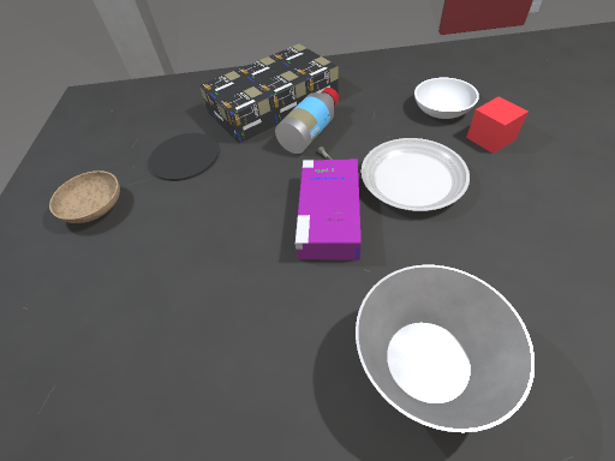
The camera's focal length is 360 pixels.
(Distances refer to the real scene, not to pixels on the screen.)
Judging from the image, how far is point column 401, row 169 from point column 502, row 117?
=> Approx. 0.144 meters
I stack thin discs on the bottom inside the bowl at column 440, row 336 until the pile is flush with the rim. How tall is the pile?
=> Approx. 0.057 meters
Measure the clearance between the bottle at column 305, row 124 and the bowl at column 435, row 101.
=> Approx. 0.115 meters
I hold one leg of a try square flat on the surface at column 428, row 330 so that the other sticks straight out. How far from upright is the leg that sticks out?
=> Approx. 0°
